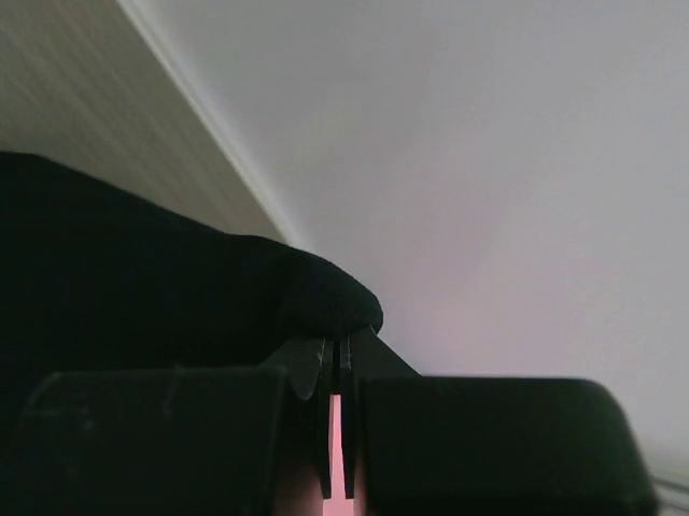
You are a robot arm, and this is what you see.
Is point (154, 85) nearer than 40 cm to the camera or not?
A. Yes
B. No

A

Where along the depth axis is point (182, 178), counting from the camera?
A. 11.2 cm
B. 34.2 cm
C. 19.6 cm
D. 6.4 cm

B

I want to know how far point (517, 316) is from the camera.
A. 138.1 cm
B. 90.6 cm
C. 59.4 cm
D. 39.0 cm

D

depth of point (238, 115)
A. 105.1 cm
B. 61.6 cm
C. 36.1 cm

C

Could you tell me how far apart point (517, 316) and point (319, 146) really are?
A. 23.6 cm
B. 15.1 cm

A

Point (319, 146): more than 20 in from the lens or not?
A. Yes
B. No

B

